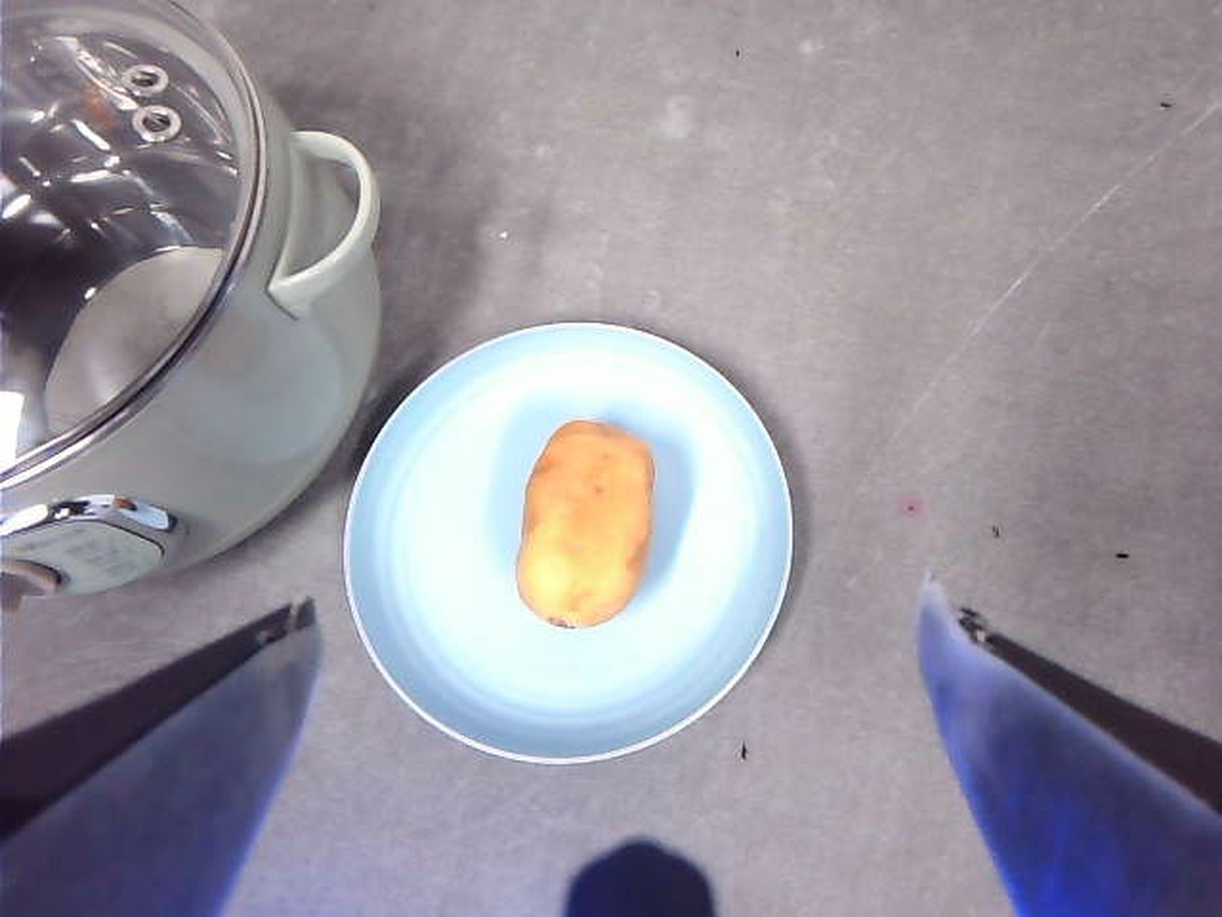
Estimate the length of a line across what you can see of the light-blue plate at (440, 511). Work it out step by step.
Real span: about 19.8 cm
Opposite edges: (346, 543), (791, 543)
Span in pixels = 791 - 346 = 445 px
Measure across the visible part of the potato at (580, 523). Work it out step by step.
Real span: about 5.2 cm
Opposite edges: (524, 517), (650, 532)
Span in pixels = sqrt((650 - 524)^2 + (532 - 517)^2) = 127 px
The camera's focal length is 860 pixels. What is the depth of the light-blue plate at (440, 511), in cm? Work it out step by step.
Distance = focal length * real span / span in pixels = 860 * 19.8 / 445 = 38.3 cm
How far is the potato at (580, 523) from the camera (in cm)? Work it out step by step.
Distance = focal length * real span / span in pixels = 860 * 5.2 / 127 = 35.2 cm
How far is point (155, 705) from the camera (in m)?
0.092
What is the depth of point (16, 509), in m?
0.303
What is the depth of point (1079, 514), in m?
0.387
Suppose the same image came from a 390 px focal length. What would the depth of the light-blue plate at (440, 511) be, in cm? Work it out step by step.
Distance = focal length * real span / span in pixels = 390 * 19.8 / 445 = 17.4 cm
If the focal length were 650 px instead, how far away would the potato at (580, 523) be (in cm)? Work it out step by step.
Distance = focal length * real span / span in pixels = 650 * 5.2 / 127 = 26.6 cm
